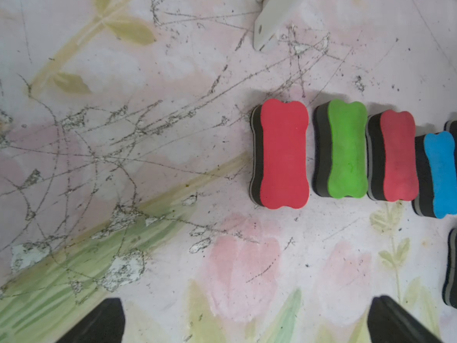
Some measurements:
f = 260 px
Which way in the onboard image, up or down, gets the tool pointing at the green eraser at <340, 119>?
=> up
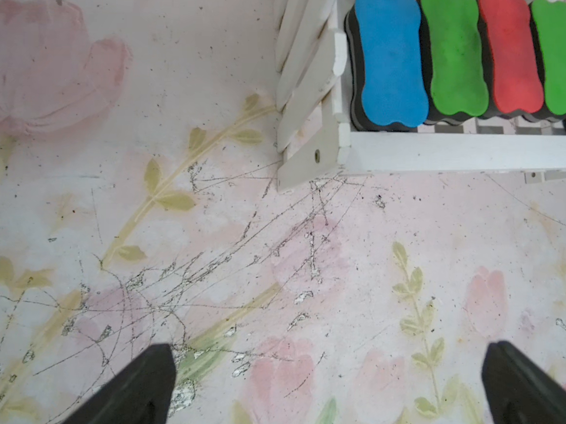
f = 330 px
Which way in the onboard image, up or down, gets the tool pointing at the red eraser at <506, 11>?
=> up
